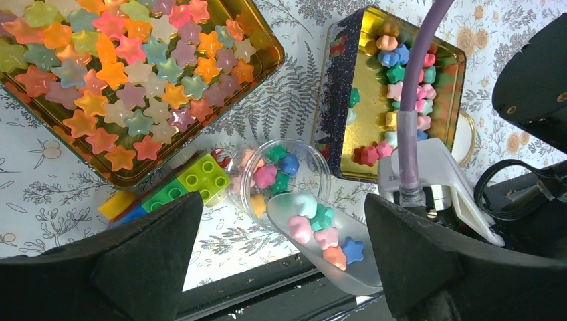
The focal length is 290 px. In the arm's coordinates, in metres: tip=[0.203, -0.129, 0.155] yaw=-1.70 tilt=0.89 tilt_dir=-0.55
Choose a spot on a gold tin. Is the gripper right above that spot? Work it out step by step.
Gold tin: pixel (334, 100)
Where the gripper would land: (228, 176)
Gap right in the picture ≈ 0.114 m
Gap up in the picture ≈ 0.069 m
Picture right, in the arm's axes = (cos(yaw), sin(yaw)) = (cos(-1.70), sin(-1.70)) = (-0.129, -0.992)
Picture up, in the arm's axes = (-sin(yaw), cos(yaw)) = (0.992, -0.129)
Move = gap right × picture right + gap up × picture up = 0.114 × (-0.129, -0.992) + 0.069 × (0.992, -0.129) = (0.054, -0.122) m
Goal = tip + move = (0.203, -0.129) + (0.054, -0.122) = (0.257, -0.251) m
Length of the move = √(0.054² + (-0.122)²) = 0.133 m
Lined up (within 0.02 m)? 0.133 ≥ 0.02, so no
